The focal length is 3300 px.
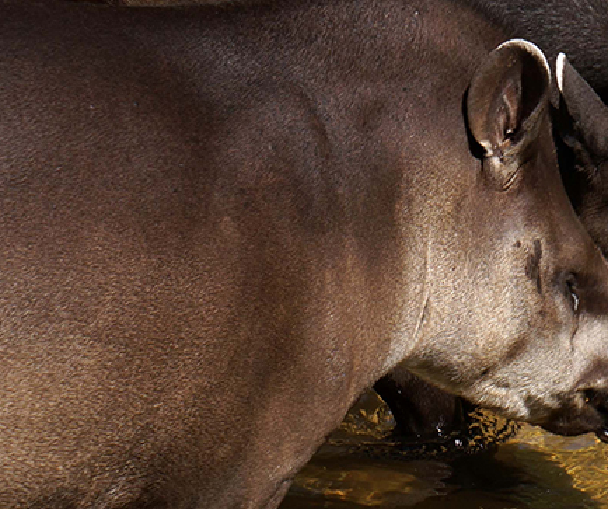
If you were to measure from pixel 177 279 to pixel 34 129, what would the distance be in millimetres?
438

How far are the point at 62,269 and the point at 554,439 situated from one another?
4.90m

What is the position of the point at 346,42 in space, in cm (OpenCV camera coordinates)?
(10, -48, 748)

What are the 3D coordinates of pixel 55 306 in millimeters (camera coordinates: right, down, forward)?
(-474, 99, 6298)

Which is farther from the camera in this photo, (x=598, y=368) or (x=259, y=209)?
(x=598, y=368)

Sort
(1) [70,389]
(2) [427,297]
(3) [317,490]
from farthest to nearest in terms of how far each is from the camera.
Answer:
(3) [317,490]
(2) [427,297]
(1) [70,389]

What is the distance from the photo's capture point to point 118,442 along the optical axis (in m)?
6.59

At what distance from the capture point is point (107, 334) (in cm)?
644

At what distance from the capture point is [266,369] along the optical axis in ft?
22.5

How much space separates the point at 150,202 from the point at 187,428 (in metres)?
0.49

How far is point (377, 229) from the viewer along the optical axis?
23.8ft

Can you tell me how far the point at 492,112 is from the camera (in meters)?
7.57

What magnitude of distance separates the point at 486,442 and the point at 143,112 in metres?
4.43

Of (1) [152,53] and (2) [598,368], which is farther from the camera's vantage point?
(2) [598,368]

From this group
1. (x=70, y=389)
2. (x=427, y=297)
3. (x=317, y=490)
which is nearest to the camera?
(x=70, y=389)

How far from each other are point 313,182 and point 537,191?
3.24 feet

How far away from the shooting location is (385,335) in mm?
7415

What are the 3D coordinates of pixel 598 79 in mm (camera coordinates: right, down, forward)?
(794, -472, 8887)

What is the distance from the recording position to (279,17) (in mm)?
7442

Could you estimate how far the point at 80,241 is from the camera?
20.9ft

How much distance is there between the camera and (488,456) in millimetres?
10778

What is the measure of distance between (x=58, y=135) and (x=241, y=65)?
774 millimetres

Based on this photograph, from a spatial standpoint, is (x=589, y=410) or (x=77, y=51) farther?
(x=589, y=410)
